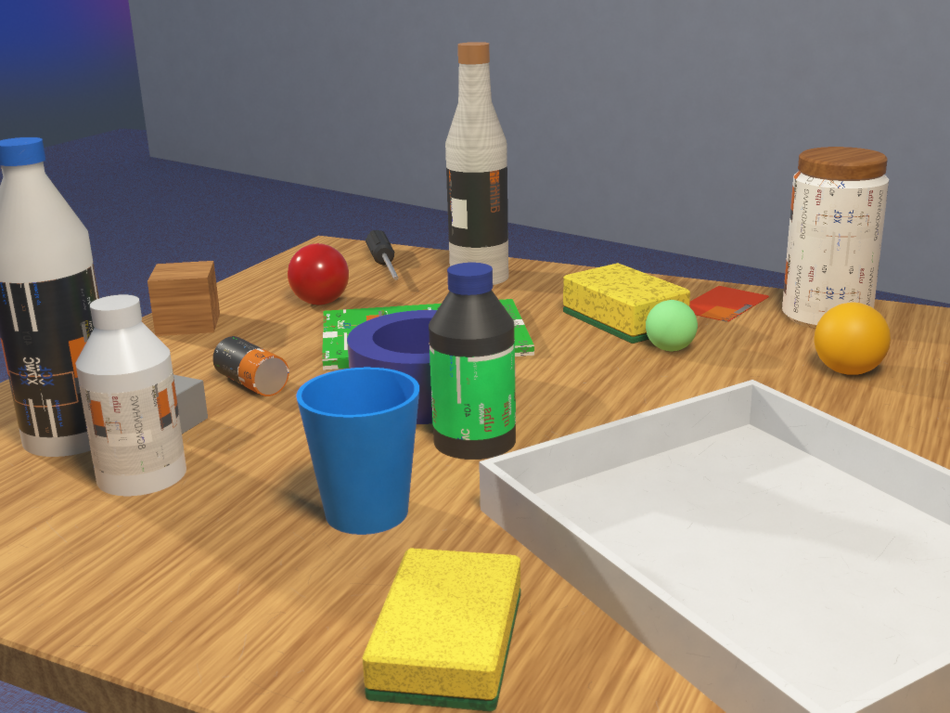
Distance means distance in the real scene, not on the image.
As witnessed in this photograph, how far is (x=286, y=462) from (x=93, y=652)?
0.704ft

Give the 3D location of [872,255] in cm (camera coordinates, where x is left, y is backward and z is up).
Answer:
(-33.8, -92.6, 8.6)

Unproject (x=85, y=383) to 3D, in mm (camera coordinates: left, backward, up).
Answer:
(245, -684, -17)

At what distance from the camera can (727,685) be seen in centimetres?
49.7

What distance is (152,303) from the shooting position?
3.178ft

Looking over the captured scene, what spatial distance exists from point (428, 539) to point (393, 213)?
4157mm

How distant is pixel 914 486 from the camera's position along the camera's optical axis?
0.659 meters

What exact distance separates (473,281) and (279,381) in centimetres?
21.9

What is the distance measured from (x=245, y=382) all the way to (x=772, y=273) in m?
3.225

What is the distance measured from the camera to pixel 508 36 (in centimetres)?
424.5

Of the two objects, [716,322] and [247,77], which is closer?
[716,322]

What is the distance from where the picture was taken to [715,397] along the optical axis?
74.9cm

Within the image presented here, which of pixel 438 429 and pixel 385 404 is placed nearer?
pixel 385 404

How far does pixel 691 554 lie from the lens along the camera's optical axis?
621mm

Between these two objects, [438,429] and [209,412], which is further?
[209,412]

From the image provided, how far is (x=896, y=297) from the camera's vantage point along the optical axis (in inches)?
139.64

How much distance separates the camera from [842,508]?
66.4cm

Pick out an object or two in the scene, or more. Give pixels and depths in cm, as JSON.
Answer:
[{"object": "jar", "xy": [834, 231], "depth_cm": 91.3}, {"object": "screwdriver", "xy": [381, 250], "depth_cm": 115.1}]
